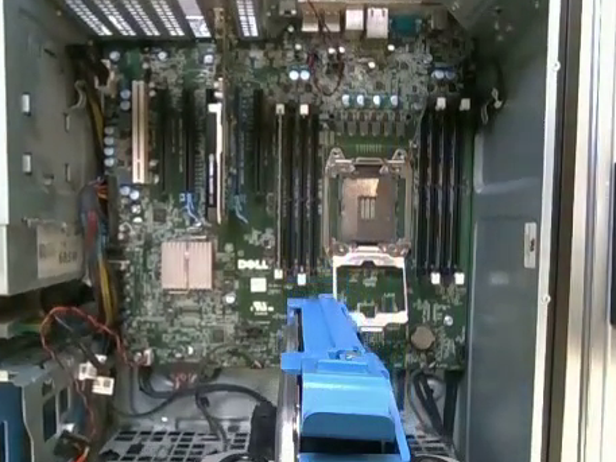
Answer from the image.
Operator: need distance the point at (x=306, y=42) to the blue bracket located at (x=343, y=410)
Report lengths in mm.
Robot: 415 mm
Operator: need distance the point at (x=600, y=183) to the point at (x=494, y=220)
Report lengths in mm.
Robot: 147 mm
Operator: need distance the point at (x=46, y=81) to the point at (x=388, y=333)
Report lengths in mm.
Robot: 342 mm
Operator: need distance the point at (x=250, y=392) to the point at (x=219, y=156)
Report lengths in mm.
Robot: 218 mm
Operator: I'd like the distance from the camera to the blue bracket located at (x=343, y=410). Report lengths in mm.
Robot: 103 mm
